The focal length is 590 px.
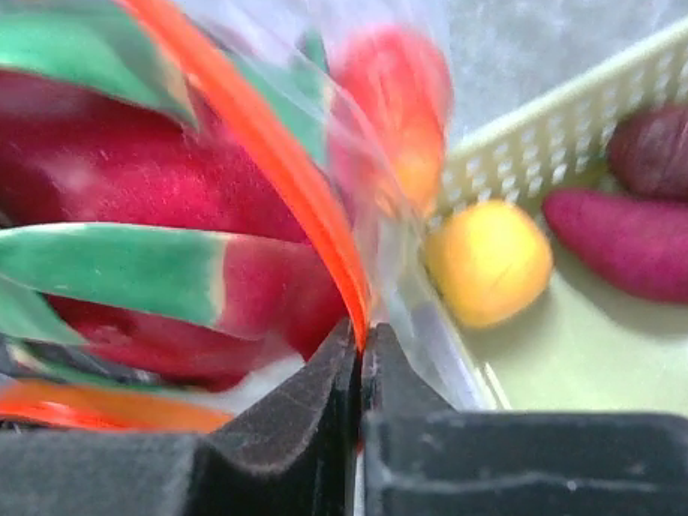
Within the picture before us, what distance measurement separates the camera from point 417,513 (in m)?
0.03

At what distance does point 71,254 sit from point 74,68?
1.54 inches

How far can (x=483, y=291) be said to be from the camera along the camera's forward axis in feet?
0.91

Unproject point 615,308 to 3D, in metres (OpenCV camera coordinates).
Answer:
(0.143, 0.026, 0.300)

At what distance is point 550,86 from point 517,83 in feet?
0.07

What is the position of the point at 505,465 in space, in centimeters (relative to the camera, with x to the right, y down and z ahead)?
(0.9, 1.1, 3.2)

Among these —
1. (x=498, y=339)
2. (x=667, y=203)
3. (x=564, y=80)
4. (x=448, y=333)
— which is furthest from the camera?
(x=564, y=80)

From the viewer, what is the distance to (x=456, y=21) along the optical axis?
0.41 meters

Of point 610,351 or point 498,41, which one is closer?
point 610,351

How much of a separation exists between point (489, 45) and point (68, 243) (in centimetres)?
34.0

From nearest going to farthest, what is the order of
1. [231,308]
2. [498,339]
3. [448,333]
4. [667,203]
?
[231,308] < [448,333] < [667,203] < [498,339]

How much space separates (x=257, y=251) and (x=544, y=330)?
0.21 metres

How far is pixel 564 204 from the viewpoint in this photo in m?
0.29

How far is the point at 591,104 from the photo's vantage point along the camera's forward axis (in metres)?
0.27

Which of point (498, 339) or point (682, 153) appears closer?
point (682, 153)

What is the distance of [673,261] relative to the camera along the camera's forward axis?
0.849ft

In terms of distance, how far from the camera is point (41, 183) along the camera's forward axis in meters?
0.14

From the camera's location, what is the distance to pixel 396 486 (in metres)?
0.03

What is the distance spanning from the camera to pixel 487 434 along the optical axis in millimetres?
33

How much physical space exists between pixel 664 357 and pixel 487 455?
297 mm

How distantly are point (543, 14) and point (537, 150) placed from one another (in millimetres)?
164

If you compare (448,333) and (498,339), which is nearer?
(448,333)

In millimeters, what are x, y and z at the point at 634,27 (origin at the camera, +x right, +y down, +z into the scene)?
(186, -148, 363)
